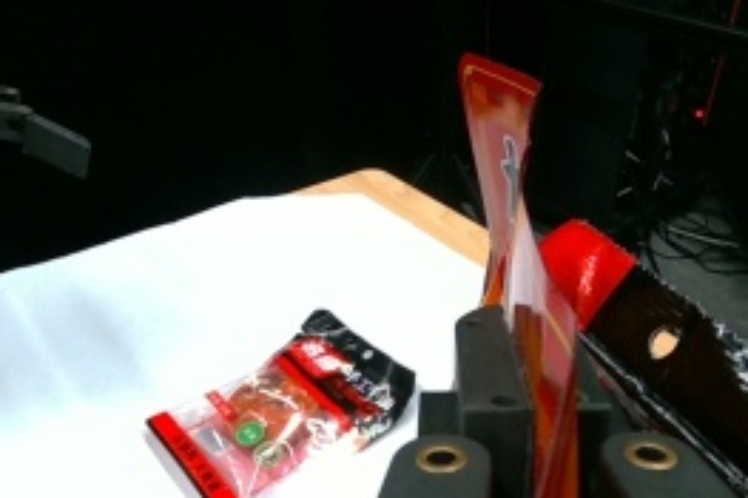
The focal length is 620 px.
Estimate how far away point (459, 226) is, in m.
0.665
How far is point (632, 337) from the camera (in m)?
0.186
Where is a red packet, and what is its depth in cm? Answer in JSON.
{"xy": [322, 396], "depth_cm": 41.6}
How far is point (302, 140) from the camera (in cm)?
151.4
